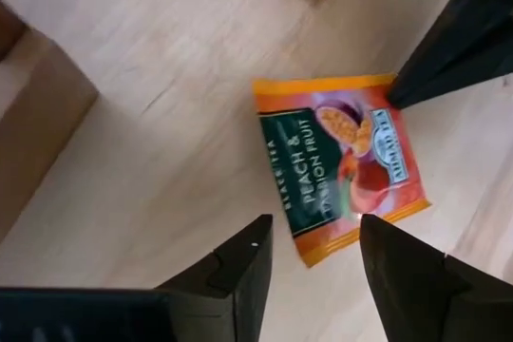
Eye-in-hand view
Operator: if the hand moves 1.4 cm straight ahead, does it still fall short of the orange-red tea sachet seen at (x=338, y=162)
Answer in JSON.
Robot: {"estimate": true}
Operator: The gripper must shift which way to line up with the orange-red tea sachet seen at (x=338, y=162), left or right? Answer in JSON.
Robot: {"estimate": "right"}
